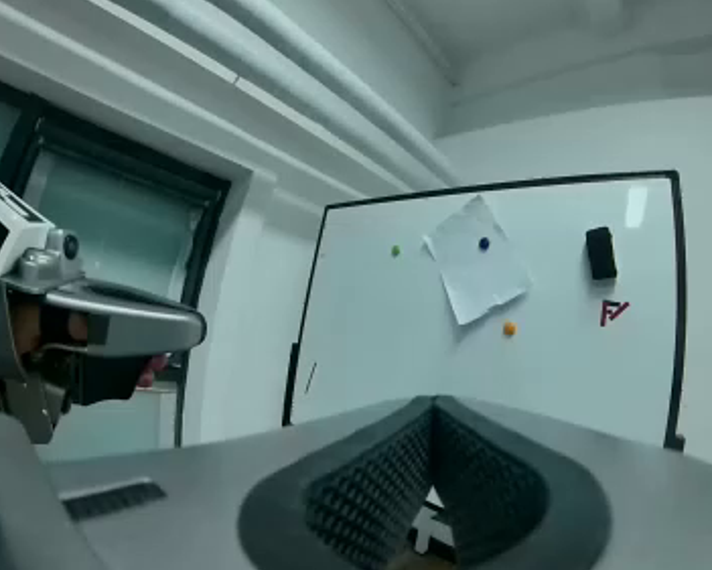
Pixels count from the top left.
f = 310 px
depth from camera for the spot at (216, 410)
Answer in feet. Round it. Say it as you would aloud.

four feet

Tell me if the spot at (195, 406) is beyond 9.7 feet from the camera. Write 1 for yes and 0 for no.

0

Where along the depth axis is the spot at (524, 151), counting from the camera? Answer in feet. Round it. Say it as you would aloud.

five feet

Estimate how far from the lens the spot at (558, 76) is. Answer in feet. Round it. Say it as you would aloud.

five feet

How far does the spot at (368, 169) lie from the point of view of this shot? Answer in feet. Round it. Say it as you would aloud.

five feet

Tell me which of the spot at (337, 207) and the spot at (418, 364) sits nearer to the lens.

the spot at (418, 364)

